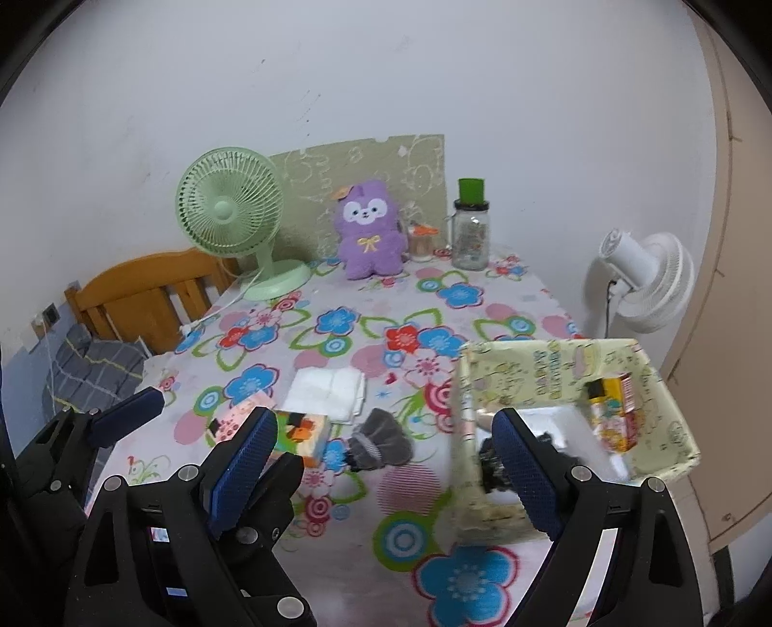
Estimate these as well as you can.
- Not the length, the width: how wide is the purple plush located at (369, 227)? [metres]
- about 0.125 m
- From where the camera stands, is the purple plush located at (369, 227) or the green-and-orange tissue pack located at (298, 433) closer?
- the green-and-orange tissue pack
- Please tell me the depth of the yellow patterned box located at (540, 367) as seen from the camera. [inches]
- about 9.8 in
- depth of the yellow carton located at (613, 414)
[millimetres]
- about 201 mm
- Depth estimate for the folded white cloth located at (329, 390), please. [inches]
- about 12.9 in
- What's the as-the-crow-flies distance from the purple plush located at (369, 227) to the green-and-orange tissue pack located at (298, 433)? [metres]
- about 0.428 m
